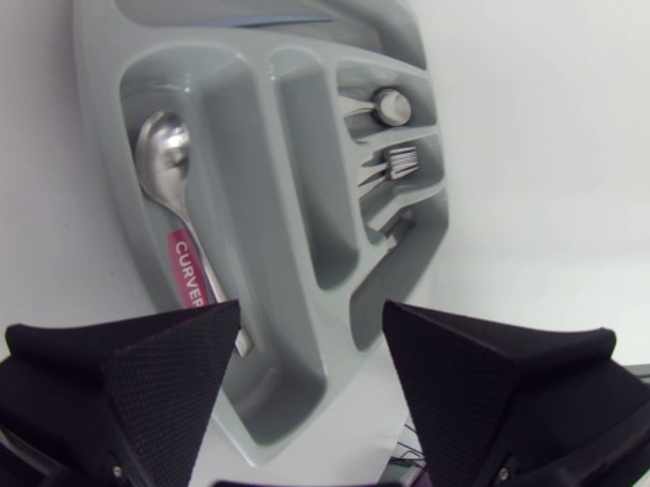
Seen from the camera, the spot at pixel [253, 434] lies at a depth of 0.140 metres.
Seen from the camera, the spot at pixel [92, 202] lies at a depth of 0.093 metres.
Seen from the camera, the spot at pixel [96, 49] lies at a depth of 0.060 metres.
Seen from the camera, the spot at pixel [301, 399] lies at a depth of 0.165 metres.
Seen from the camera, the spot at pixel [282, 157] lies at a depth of 0.127 metres.
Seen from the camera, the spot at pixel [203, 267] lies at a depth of 0.135 metres.
